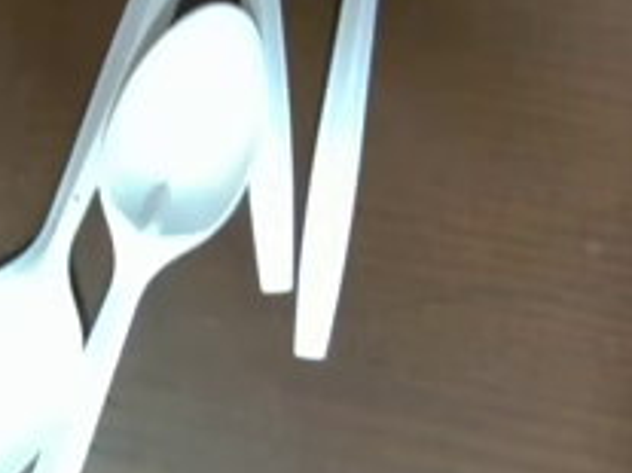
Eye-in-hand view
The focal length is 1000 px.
<question>Quick one: depth of the spot at pixel (x=471, y=318)? Report lengths in centimeters.</question>
<answer>~26.9cm</answer>
<question>Quick one: depth of the spot at pixel (x=132, y=398)? Report lengths in centimeters.</question>
<answer>~25.2cm</answer>
<question>Please report the distance between the lens and the spot at pixel (x=120, y=236). Report lengths in centimeters.</question>
<answer>~24.5cm</answer>
<question>From the viewpoint of this shot, is the spot at pixel (x=166, y=328) under 20cm away?</question>
<answer>Nope</answer>
<question>quick q: the spot at pixel (x=7, y=190) under 11cm from the cam?</question>
<answer>Nope</answer>
